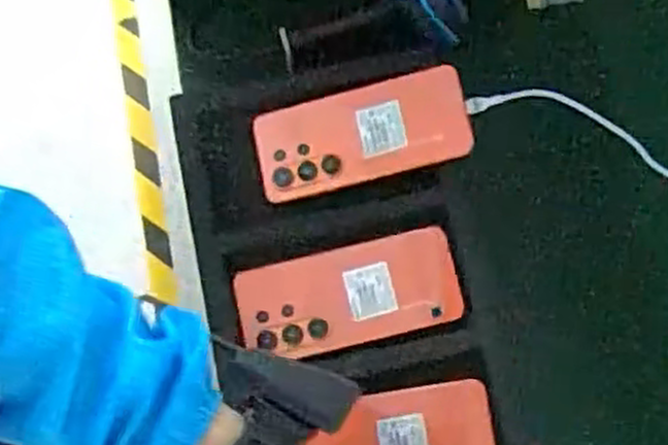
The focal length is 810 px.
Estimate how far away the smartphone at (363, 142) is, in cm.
65.4
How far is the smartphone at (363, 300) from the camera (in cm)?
63.6
